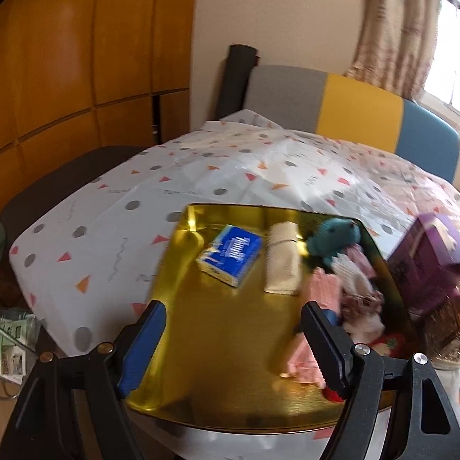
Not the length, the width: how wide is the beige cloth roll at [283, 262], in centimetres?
4.3 cm
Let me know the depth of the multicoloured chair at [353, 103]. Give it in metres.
0.728 m
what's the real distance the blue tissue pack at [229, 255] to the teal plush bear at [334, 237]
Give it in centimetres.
14.1 cm
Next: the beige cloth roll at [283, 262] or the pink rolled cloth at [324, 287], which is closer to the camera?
The pink rolled cloth
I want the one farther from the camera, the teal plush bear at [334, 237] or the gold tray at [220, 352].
The teal plush bear
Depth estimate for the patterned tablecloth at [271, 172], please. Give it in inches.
19.7 in
